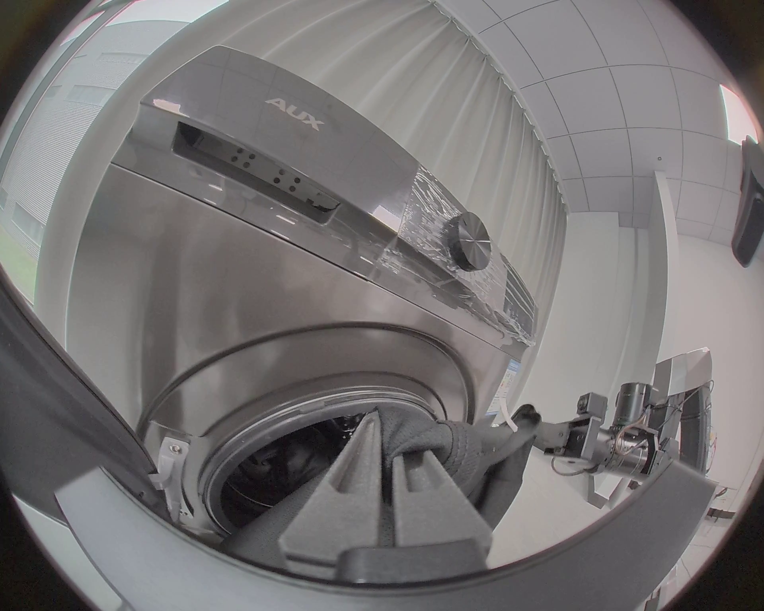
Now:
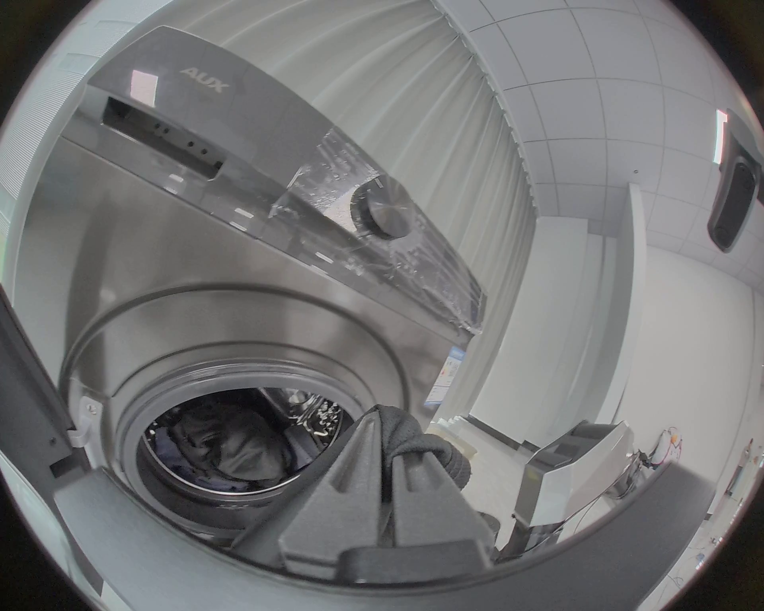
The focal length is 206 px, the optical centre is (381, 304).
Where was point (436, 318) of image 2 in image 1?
[501, 335]
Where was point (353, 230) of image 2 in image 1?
[446, 266]
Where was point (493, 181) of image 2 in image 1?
[522, 182]
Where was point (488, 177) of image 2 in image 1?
[517, 179]
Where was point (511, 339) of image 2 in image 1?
[549, 342]
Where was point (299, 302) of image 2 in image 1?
[394, 333]
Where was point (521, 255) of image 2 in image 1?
[554, 255]
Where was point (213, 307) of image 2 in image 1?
[324, 346]
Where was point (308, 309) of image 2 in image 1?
[406, 339]
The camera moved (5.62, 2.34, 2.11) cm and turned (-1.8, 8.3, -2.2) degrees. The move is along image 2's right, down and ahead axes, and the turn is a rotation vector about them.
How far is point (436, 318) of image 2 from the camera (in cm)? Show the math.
Same point in image 1: (501, 335)
Lens distortion: too large to triangulate
Depth ~ 27.6 cm
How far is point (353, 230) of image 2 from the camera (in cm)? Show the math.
Same point in image 1: (446, 266)
Lens distortion: small
With the camera's turn undone = (446, 266) rotated by (1.8, -8.3, 2.2) degrees = (416, 263)
Parallax in x = 416 - 353 = 63 px
Pixels from centre = 416 - 381 = 35 px
Depth = (focal length * move right - pixels from centre * move ahead) / parallax = (206 * 5.62 - 35 * 2.11) / 63 = (1157.72 - 73.85) / 63 = 1083.87 / 63 = 17.2 cm
